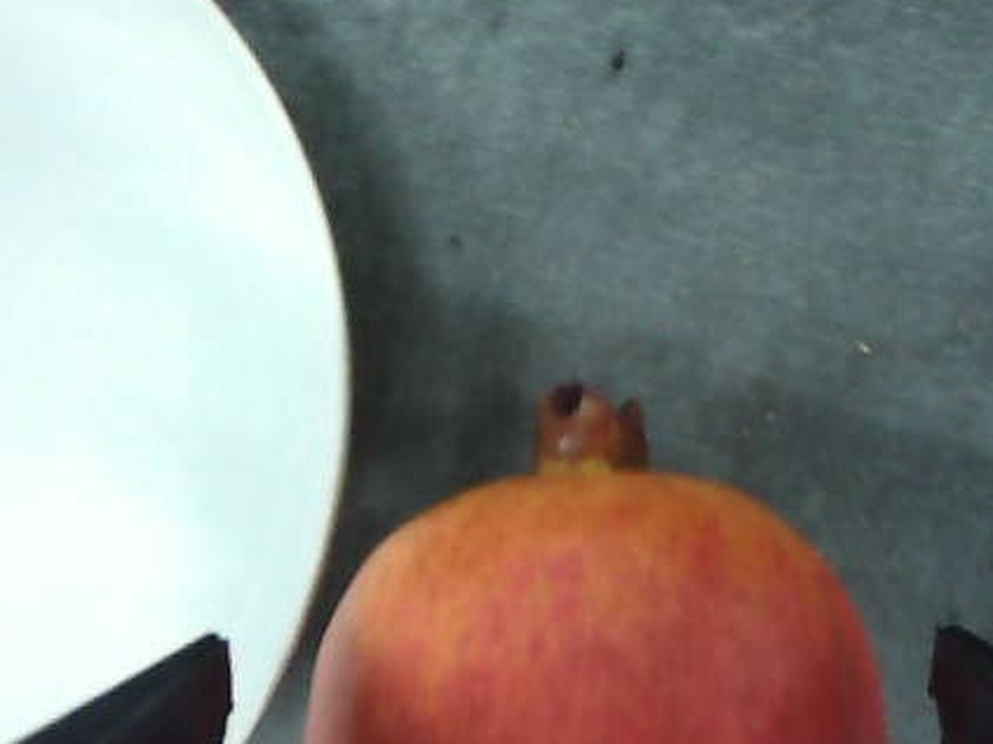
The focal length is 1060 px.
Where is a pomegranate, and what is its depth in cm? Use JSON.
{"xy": [597, 742], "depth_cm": 10.8}
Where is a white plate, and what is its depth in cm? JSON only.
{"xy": [85, 369], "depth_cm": 19.4}
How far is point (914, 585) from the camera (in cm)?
17.5
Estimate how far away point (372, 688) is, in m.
0.12
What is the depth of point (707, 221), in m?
0.18
